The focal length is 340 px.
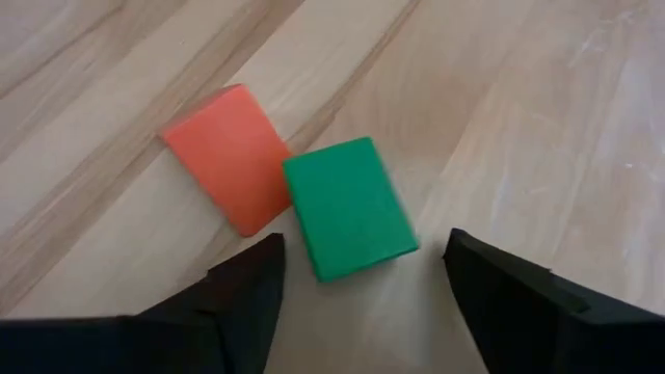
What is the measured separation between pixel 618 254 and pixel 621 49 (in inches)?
3.93

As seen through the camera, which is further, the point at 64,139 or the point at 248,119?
the point at 64,139

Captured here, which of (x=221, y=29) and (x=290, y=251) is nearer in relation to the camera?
(x=290, y=251)

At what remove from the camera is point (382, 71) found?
0.473ft

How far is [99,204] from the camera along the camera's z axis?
11.8 cm

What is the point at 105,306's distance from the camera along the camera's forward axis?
0.104 m

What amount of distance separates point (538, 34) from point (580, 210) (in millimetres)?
86

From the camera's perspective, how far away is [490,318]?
7.8 centimetres

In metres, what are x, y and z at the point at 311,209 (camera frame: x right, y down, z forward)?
(-0.007, 0.006, 0.096)

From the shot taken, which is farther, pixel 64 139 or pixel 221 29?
pixel 221 29

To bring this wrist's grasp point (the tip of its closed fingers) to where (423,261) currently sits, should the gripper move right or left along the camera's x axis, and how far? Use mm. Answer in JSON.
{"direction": "right", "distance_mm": 19}

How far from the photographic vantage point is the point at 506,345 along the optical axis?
0.072 m

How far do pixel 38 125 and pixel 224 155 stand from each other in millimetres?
87

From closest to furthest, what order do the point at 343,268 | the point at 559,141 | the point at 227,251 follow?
1. the point at 343,268
2. the point at 227,251
3. the point at 559,141

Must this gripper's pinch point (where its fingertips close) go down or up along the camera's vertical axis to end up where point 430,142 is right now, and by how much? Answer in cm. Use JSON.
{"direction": "up", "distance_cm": 3.6}

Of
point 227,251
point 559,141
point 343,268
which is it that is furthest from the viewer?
point 559,141

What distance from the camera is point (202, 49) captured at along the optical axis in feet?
0.482

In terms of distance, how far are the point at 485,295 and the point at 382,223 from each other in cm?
3.1

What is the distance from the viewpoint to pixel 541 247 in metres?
0.115

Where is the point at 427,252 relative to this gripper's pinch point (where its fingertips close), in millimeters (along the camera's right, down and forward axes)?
(20, 3, 4)

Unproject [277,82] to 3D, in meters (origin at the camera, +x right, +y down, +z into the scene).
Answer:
(-0.024, -0.044, 0.140)

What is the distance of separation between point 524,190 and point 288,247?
3.45 inches

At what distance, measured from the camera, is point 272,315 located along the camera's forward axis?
3.55 inches

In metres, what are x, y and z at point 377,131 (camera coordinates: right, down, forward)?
(0.017, -0.022, 0.132)

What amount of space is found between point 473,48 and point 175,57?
131 mm

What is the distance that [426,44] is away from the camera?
0.151m

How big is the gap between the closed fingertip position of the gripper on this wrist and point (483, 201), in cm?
4.7
